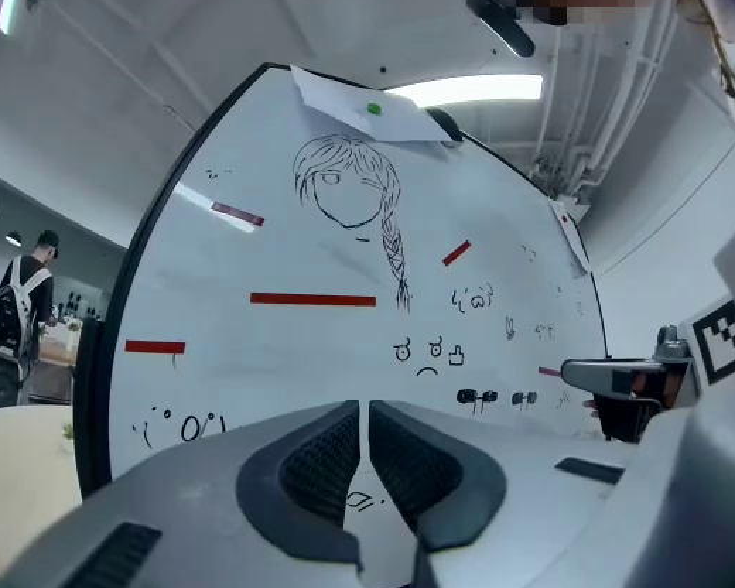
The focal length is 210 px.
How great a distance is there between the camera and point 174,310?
0.505 ft

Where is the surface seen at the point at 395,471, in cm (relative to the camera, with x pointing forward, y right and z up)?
(8.3, 1.4, -8.3)

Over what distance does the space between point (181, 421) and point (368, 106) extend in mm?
552

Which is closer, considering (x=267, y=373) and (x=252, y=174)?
(x=267, y=373)

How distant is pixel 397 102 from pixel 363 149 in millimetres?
235

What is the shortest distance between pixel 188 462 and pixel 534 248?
0.610 meters

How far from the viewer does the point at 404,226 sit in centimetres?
28.1

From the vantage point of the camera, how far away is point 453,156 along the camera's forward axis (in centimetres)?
40.2

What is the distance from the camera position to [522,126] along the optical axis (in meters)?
1.723

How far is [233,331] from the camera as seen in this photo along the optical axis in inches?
6.72

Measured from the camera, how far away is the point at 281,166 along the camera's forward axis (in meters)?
0.239

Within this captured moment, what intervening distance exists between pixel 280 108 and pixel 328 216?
0.238 meters

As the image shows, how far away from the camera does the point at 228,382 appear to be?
15.7 cm

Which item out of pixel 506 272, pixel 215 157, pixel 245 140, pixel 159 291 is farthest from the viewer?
pixel 506 272

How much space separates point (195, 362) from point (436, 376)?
0.247 m

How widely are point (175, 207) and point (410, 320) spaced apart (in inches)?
11.62

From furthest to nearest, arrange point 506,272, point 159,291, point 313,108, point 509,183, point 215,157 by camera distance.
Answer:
point 509,183, point 506,272, point 313,108, point 215,157, point 159,291

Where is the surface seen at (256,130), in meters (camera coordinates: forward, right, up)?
(0.241, -0.156, 0.236)

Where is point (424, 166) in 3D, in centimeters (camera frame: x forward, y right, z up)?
(34.6, 10.4, 23.0)

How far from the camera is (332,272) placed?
223mm

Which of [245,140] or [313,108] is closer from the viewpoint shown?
[245,140]

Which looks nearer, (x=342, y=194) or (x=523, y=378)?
(x=342, y=194)

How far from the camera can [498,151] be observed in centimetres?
204.9
